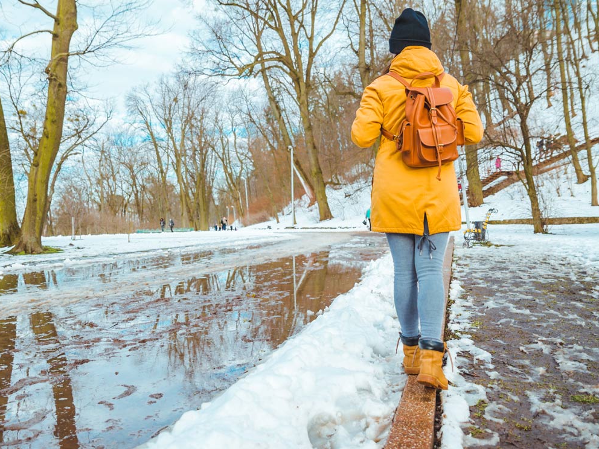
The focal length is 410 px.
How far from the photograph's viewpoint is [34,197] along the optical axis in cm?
1203

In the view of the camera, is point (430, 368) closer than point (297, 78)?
Yes

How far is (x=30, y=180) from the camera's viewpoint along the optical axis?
13.5m

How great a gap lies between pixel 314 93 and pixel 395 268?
36.0 m

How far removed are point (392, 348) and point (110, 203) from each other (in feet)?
159

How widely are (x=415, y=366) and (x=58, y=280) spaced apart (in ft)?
21.2

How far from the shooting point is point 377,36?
2232cm

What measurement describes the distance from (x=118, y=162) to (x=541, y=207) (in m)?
42.3

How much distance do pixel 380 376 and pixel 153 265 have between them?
23.8ft

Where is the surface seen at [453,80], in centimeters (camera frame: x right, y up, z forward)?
(94, 88, 243)

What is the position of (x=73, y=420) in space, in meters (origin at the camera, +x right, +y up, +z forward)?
(-1.10, -0.96, 2.04)

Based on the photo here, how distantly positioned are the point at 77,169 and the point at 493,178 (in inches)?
1593

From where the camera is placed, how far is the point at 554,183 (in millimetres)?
21729

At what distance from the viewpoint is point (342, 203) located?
33.1m

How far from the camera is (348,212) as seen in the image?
30.9 meters

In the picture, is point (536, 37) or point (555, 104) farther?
point (555, 104)

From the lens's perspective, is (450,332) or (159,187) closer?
(450,332)

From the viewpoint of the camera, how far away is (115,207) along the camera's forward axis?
47104 mm

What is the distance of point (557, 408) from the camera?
1901 mm

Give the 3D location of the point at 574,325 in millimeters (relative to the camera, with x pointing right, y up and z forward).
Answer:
(2213, -813, 3155)

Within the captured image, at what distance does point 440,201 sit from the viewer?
7.28 ft

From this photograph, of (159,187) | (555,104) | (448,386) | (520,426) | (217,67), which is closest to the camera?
(520,426)

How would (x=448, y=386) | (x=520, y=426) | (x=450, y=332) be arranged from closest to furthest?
(x=520, y=426)
(x=448, y=386)
(x=450, y=332)
